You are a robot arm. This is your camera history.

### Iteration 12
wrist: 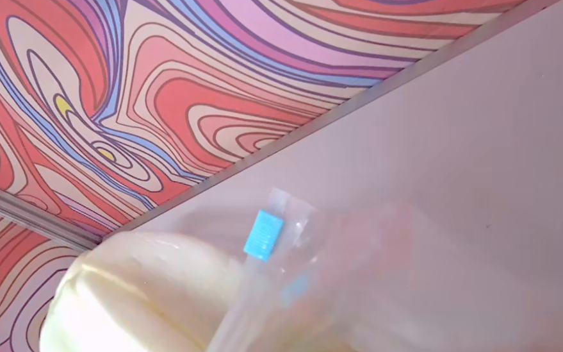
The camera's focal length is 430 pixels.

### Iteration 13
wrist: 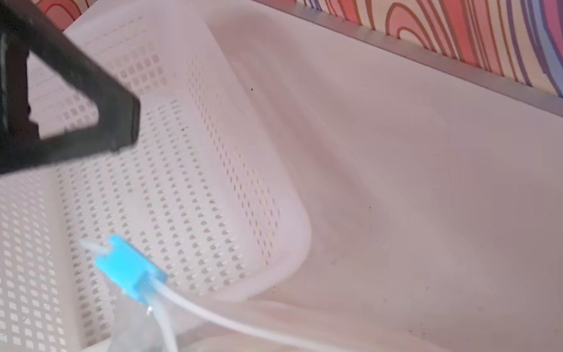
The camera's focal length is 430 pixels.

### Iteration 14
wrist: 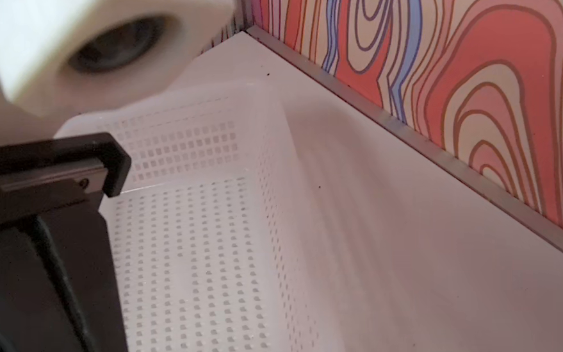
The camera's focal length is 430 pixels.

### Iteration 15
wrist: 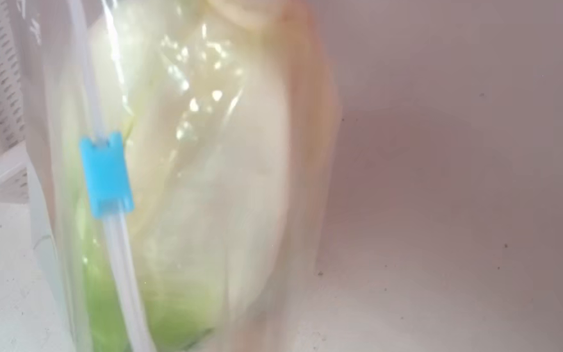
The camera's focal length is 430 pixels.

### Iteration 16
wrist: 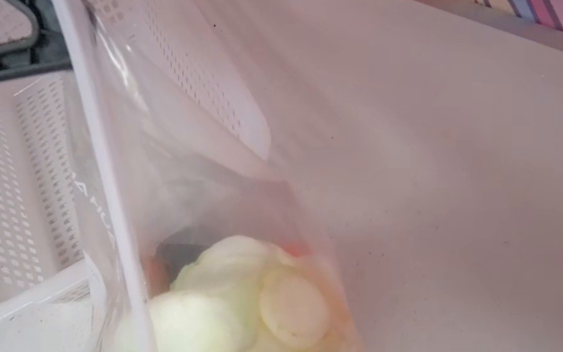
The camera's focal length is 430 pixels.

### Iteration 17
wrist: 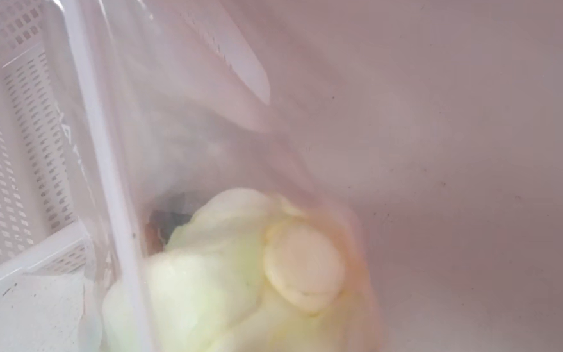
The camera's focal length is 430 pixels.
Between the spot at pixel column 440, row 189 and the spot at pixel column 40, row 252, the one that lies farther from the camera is the spot at pixel column 440, row 189.
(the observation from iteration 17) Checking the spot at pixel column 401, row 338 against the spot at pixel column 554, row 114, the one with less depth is the spot at pixel column 401, row 338.
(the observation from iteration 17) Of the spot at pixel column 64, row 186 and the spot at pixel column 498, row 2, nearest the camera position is the spot at pixel column 64, row 186.
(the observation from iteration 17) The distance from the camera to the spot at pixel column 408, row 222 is 37 centimetres.
